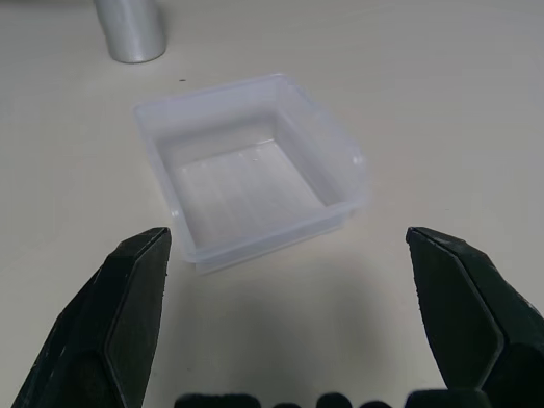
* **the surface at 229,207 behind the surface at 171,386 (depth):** 0.07 m.
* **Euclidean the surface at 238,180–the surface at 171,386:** 0.12 m.
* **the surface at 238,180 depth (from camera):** 0.25 m.
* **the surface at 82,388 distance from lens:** 0.07 m.
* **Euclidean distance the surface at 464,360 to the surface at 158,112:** 0.20 m.
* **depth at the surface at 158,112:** 0.23 m.
